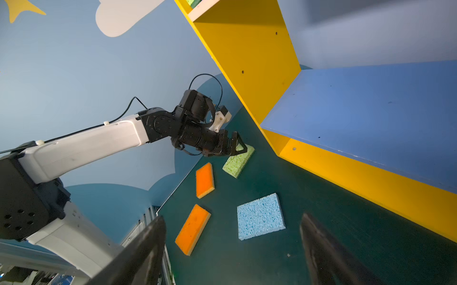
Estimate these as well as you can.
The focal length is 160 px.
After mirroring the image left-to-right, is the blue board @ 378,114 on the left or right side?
left
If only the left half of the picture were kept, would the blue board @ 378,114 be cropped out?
yes
